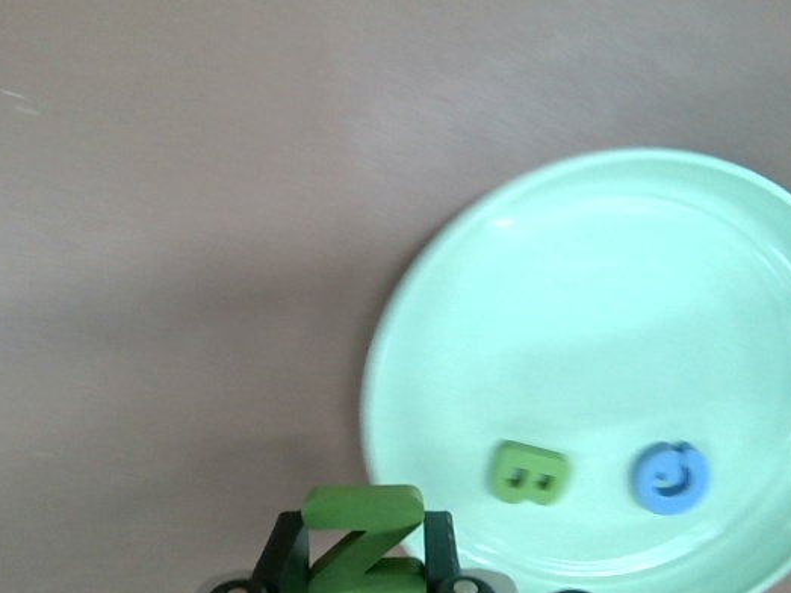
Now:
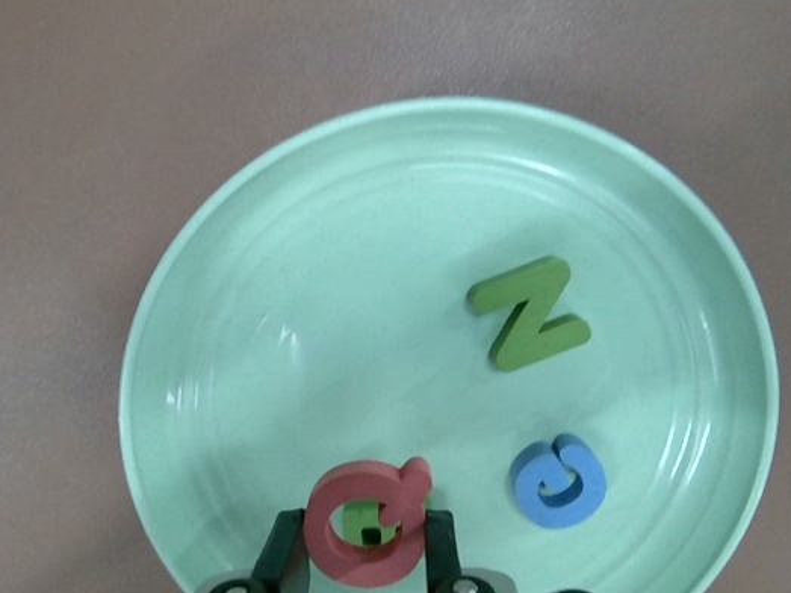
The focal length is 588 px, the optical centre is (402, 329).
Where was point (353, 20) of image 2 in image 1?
[662, 82]
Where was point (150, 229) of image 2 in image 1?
[447, 176]
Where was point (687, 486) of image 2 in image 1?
[766, 509]
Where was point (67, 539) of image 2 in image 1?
[259, 402]
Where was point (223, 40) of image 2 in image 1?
[564, 59]
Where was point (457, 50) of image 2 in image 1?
[724, 131]
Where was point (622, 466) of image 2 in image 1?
[719, 480]
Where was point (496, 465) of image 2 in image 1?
[629, 449]
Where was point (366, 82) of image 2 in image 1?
[652, 129]
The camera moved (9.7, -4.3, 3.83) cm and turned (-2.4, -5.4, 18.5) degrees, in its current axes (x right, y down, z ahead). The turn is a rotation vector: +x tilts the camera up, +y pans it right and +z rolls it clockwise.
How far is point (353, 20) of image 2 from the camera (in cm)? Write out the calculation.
In image 1: (662, 82)
Lens distortion: small
Without the rotation = (662, 82) rotated by (2.4, 5.4, -18.5) degrees = (633, -42)
Shift in x = 633 - 353 = 280 px
Pixels from centre = 633 - 402 = 231 px
Depth = (focal length × move right - pixels from centre × move ahead) / shift = (588 × 9.7 - 231 × 3.83) / 280 = (5703.6 - 884.73) / 280 = 4818.87 / 280 = 17.2 cm
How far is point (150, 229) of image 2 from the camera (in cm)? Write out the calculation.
In image 1: (447, 176)
Lens distortion: small
Without the rotation = (447, 176) rotated by (2.4, 5.4, -18.5) degrees = (447, 133)
Shift in x = 447 - 150 = 297 px
Pixels from centre = 447 - 402 = 45 px
Depth = (focal length × move right - pixels from centre × move ahead) / shift = (588 × 9.7 - 45 × 3.83) / 297 = (5703.6 - 172.35) / 297 = 5531.25 / 297 = 18.6 cm
